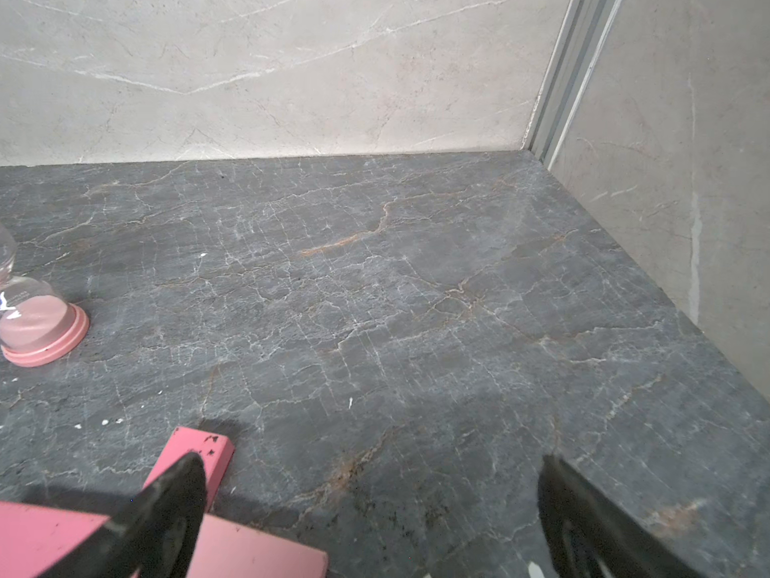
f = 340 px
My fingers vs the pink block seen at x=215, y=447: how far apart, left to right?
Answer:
Maybe 7.9 centimetres to the left.
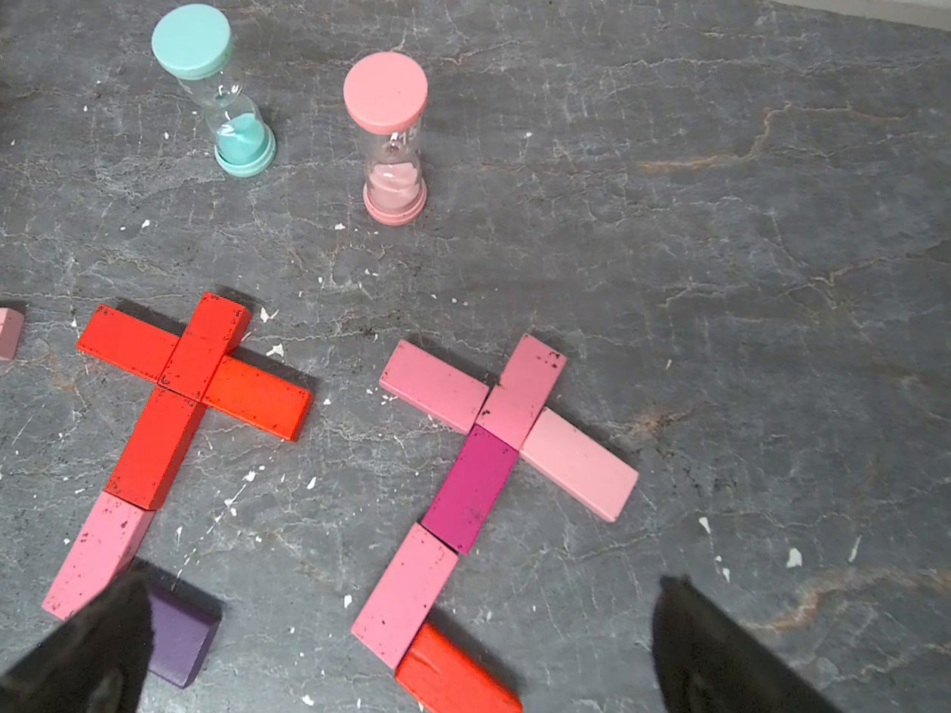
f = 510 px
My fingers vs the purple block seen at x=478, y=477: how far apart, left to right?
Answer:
Maybe 3.6 centimetres to the right.
